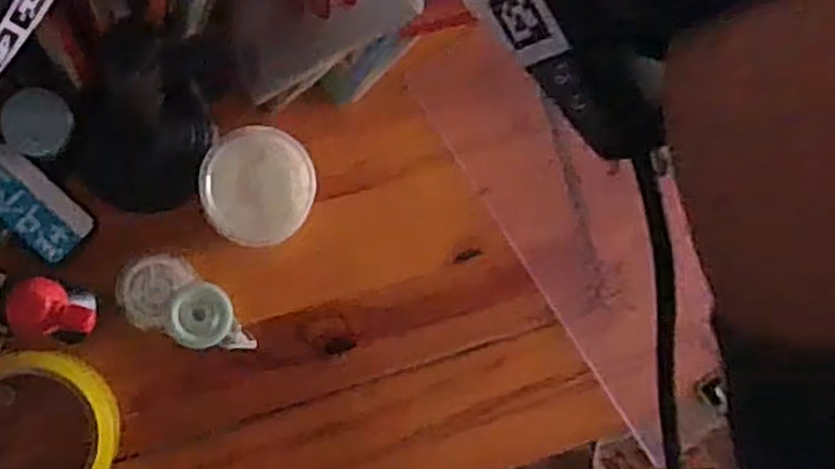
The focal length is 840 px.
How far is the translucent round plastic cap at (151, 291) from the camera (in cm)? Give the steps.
Edges: (181, 257), (133, 326)
Physical size ≈ 5.1 cm
Size in pixels = √((181 - 133)² + (326 - 257)²) = 84 px
Depth = focal length · physical size / size in pixels = 840 · 5.1 / 84 = 51.0 cm
